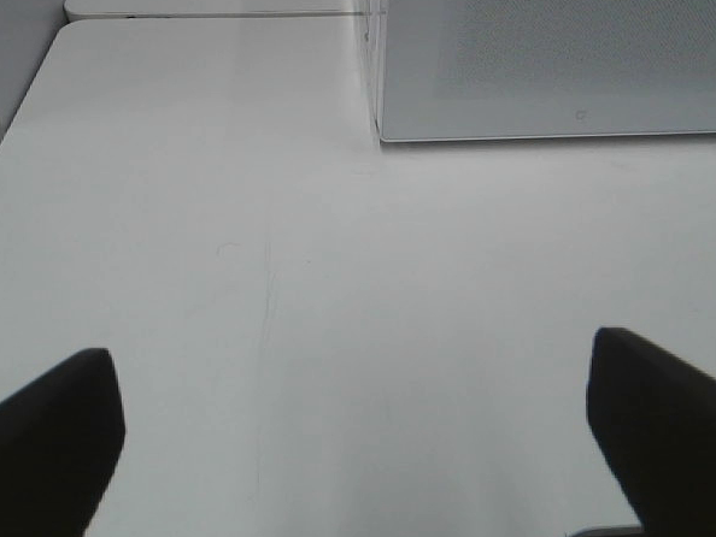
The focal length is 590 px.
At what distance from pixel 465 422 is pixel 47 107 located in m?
0.49

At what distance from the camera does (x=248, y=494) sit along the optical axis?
35.5 centimetres

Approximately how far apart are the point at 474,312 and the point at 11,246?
36.0cm

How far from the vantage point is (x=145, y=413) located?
0.39 metres

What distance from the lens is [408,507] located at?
1.148 ft

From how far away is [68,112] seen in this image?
57.0 cm

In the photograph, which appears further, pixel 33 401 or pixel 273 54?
pixel 273 54

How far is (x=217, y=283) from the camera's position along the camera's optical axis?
447mm

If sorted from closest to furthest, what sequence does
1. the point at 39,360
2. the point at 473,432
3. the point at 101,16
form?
the point at 473,432 → the point at 39,360 → the point at 101,16

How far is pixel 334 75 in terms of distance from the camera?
23.79 inches

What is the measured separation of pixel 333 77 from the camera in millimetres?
602

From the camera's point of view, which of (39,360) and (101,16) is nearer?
(39,360)

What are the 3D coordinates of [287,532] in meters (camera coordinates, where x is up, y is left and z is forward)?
(-0.147, 0.039, 0.342)

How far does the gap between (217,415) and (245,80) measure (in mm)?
360

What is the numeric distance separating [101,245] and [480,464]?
323 mm

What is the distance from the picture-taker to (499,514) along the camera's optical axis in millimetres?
348

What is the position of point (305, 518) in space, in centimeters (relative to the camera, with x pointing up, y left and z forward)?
(-14.1, 3.0, 34.7)

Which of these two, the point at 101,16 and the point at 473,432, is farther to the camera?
the point at 101,16

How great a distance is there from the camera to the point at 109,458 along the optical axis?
117 mm

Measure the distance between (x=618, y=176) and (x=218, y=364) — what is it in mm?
363

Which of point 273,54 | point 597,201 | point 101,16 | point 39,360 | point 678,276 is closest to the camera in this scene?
point 39,360

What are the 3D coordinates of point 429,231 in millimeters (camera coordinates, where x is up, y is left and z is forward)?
(30, -58, 476)
